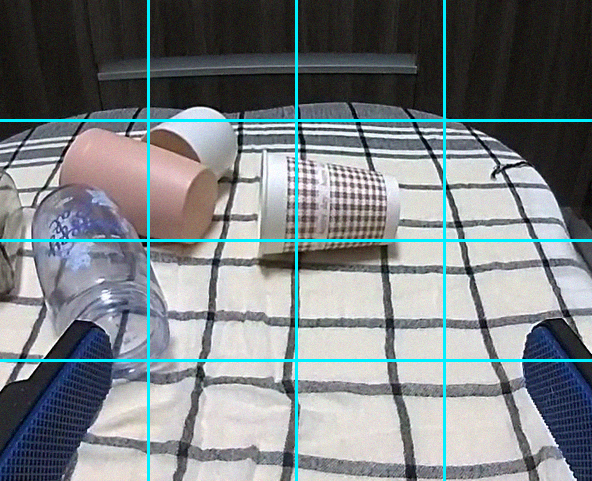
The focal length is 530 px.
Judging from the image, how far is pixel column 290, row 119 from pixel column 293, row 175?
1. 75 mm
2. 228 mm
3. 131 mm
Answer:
2.
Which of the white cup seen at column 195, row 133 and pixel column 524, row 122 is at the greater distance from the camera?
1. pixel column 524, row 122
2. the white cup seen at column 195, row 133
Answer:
1.
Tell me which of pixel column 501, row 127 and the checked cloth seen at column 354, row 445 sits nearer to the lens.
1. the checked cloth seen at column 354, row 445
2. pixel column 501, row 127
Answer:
1.
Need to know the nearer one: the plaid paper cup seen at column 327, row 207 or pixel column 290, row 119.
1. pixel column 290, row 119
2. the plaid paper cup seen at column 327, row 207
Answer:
2.
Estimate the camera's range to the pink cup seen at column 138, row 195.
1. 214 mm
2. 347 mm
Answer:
2.
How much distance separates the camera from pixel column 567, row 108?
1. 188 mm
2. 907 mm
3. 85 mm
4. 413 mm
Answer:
2.
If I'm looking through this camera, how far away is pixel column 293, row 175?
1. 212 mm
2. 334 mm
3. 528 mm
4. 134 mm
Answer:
2.
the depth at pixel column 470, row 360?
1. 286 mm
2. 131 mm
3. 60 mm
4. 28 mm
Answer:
1.
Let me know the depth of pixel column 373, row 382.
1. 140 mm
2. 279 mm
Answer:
2.
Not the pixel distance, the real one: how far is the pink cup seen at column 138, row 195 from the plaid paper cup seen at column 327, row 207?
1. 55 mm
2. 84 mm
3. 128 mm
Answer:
3.
